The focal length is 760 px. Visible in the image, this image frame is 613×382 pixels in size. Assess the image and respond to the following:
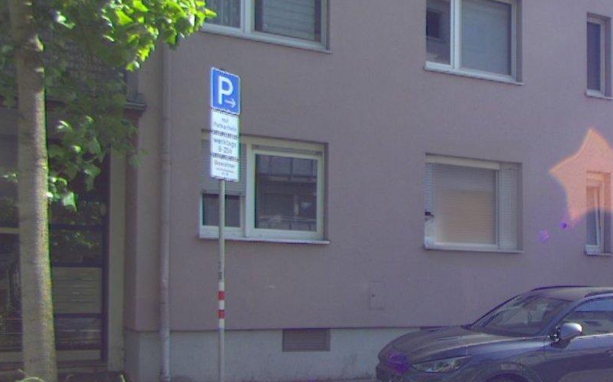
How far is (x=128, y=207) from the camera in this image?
35.5 feet

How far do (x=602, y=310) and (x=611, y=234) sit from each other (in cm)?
533

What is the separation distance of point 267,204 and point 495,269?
636 cm

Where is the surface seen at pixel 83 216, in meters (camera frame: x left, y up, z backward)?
(3.91, -0.50, -15.18)

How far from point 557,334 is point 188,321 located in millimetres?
5263

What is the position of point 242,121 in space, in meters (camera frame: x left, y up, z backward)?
(0.84, 0.91, -11.34)

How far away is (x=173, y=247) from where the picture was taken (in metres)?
10.9

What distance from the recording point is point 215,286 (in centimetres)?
892

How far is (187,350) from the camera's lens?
10824 millimetres

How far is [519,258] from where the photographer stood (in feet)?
40.8

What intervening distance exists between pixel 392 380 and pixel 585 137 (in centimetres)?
731

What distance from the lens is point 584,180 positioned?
13.4 m

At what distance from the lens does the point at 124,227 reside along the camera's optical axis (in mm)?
11514

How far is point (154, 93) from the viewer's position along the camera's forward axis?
1100cm

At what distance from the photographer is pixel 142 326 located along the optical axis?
10684 mm

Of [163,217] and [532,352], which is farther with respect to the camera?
[163,217]

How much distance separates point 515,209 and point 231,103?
5.57 metres

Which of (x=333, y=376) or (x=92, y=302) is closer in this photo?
(x=333, y=376)

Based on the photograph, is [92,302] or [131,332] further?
[92,302]

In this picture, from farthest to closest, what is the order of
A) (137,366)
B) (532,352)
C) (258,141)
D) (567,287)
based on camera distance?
(567,287) > (258,141) > (137,366) > (532,352)

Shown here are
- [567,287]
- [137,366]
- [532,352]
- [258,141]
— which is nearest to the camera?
[532,352]

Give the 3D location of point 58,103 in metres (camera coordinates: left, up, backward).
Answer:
(2.99, 1.00, -10.69)

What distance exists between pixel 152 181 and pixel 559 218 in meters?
6.57
